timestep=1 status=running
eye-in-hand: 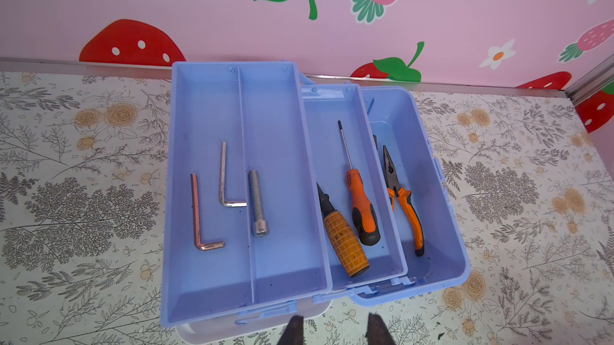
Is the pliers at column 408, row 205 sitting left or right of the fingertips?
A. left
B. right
B. right
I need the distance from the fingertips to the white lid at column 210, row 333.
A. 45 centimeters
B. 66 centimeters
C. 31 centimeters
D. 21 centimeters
D. 21 centimeters
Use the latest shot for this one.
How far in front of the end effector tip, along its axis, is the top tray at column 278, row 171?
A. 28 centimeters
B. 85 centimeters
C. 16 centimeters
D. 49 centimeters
C. 16 centimeters
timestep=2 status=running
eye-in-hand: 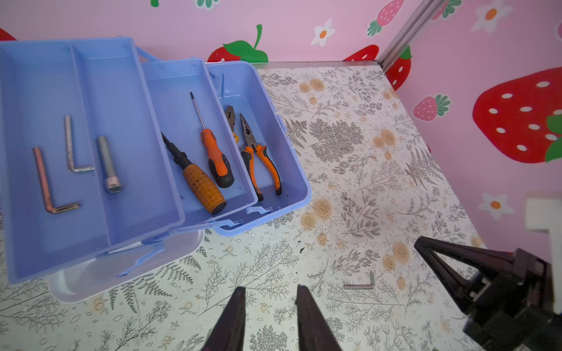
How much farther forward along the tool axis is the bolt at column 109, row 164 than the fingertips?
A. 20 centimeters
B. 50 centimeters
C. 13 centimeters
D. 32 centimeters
C. 13 centimeters
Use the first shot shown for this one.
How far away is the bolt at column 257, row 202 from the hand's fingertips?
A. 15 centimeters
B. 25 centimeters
A. 15 centimeters
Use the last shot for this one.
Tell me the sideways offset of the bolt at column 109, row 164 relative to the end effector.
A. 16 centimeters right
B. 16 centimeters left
B. 16 centimeters left
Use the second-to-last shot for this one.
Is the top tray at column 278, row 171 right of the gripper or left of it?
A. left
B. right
A. left
